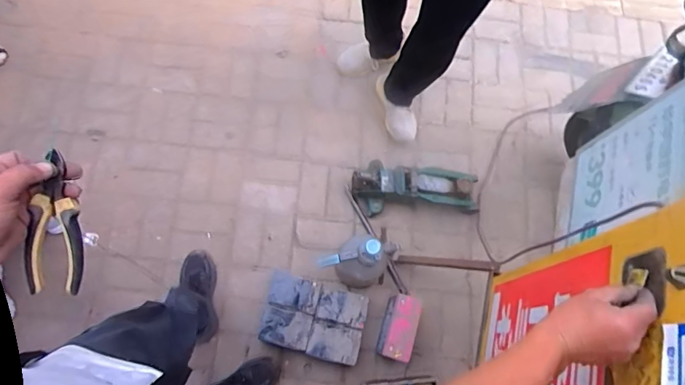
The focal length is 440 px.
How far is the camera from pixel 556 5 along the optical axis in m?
1.758

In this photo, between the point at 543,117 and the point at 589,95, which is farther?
the point at 543,117

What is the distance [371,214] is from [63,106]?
1135mm

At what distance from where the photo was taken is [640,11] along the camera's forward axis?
1.749 metres

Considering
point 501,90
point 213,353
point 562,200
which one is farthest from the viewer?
point 501,90

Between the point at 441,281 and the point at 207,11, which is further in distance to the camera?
the point at 207,11

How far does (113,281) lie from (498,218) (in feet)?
4.124

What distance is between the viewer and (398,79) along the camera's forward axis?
1.411 metres

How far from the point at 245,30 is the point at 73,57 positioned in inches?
24.25

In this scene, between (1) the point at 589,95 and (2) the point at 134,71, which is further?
(2) the point at 134,71

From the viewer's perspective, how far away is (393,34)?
4.788 feet

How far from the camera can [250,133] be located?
5.044ft

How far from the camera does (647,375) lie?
0.479 m

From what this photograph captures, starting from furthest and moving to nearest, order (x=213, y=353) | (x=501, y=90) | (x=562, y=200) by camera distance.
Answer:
(x=501, y=90)
(x=213, y=353)
(x=562, y=200)

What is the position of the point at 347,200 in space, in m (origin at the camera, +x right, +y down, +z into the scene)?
(0.016, 0.025, 1.466)

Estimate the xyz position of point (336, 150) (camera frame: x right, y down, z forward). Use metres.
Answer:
(-0.025, -0.168, 1.772)

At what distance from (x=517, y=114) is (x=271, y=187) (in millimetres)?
933

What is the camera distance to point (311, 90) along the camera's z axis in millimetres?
1746

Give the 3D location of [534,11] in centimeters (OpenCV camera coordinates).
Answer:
(75.9, -71.6, 174.4)

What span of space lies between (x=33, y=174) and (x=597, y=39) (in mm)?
1907

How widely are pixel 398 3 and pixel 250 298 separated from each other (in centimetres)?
99.9

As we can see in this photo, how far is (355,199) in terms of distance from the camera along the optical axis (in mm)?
1416

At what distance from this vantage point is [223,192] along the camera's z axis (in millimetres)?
1458
